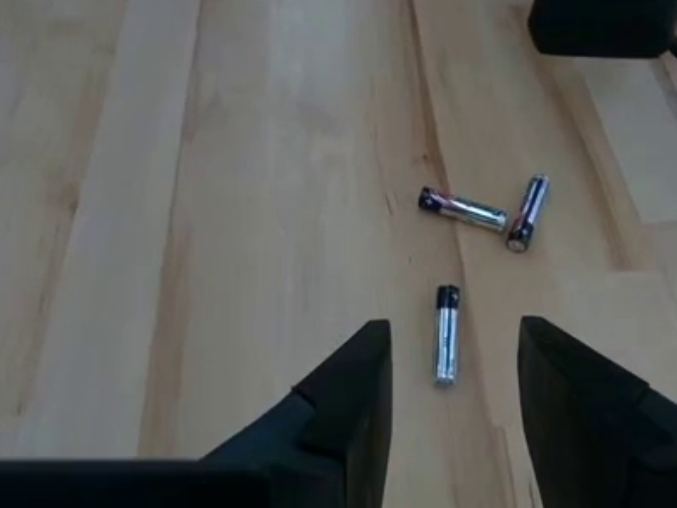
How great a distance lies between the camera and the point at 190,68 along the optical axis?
33.7cm

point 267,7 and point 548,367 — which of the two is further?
point 267,7

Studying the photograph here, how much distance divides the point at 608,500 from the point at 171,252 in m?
0.236

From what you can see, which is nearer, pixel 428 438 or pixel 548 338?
pixel 548 338

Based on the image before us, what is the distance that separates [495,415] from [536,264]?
0.075m

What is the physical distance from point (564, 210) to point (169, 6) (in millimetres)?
277

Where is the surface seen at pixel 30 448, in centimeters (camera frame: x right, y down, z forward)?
(-11.9, 7.5, 22.8)

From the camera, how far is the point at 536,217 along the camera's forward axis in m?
0.264

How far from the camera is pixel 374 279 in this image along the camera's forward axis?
0.846 ft

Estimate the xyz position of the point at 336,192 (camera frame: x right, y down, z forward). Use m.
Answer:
(0.000, -0.031, 0.284)

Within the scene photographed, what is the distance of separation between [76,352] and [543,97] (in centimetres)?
27.1

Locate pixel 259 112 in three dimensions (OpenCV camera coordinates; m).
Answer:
(-0.043, -0.078, 0.315)

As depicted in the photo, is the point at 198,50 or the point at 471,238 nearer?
the point at 471,238

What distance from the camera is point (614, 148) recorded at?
0.290 metres

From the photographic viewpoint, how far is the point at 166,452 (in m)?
0.224

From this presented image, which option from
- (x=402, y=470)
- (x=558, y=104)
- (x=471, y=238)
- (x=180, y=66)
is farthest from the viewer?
(x=180, y=66)

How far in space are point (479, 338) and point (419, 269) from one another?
42mm

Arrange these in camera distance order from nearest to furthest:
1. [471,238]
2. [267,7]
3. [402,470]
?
[402,470]
[471,238]
[267,7]

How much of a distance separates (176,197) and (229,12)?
0.480 ft

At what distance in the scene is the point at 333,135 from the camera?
30.4cm

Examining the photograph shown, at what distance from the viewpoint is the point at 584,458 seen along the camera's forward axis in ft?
0.229

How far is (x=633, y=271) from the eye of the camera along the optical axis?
25.3 centimetres

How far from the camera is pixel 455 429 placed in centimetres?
22.1
